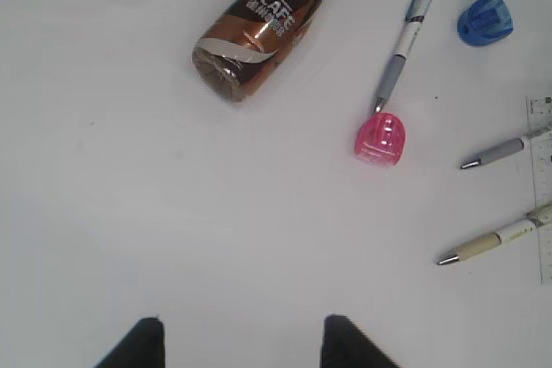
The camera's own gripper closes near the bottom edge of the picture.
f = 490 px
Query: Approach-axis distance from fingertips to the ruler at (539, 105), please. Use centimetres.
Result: Looks like 33.7 centimetres.
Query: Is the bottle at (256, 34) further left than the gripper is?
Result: Nope.
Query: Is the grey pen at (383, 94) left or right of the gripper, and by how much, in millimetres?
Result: About 120 millimetres right, I think.
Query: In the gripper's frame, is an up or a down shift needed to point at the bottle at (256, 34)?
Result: Move up.
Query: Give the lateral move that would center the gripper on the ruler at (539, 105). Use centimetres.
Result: Maybe 26.0 centimetres right.
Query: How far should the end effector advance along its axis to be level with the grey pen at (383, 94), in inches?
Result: About 12.7 inches, forward only.
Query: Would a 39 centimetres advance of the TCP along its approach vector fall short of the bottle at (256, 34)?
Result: Nope.
